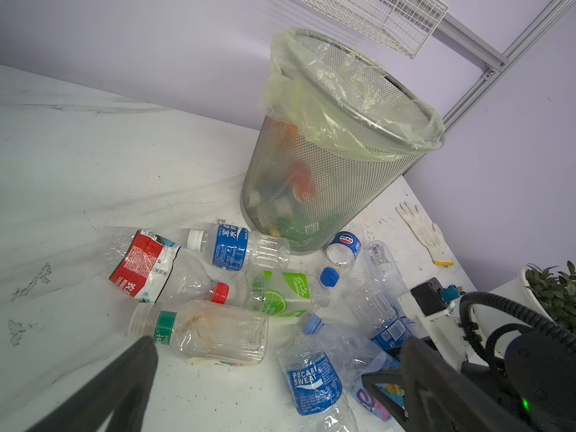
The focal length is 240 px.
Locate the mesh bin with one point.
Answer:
(319, 179)

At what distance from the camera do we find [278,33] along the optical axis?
0.288 metres

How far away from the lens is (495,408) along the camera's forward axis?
6.4cm

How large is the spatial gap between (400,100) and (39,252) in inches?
22.82

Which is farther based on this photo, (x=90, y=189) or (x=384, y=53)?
(x=384, y=53)

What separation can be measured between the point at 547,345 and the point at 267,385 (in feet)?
0.954

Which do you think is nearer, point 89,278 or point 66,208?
point 89,278

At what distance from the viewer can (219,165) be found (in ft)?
1.751

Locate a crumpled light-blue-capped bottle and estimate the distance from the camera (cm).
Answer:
(346,351), 40.8 cm

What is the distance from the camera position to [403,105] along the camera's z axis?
0.423 metres

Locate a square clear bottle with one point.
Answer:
(211,333)

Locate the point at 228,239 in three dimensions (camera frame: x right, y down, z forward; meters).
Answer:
(-0.091, 0.033, 0.368)

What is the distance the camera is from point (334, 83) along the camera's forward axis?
0.247m

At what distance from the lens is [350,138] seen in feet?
0.870

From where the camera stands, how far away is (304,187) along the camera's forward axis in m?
0.353

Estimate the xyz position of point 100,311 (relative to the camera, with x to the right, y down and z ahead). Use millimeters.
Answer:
(-233, 111, 296)

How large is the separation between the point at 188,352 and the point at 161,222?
20.6 cm

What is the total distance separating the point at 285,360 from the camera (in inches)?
13.47

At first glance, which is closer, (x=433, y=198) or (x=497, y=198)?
(x=497, y=198)

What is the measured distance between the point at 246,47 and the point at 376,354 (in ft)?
2.067
